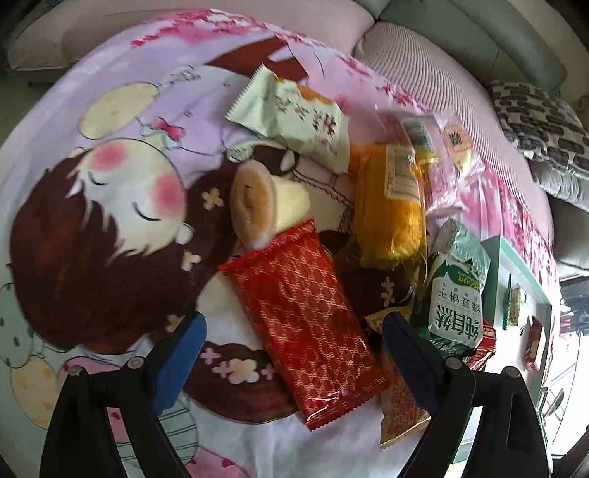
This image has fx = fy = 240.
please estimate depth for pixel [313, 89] 7.2 in
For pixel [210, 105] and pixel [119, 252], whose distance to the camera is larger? pixel [210, 105]
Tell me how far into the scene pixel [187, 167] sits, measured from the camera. 5.3 in
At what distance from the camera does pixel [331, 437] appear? 4.5 in
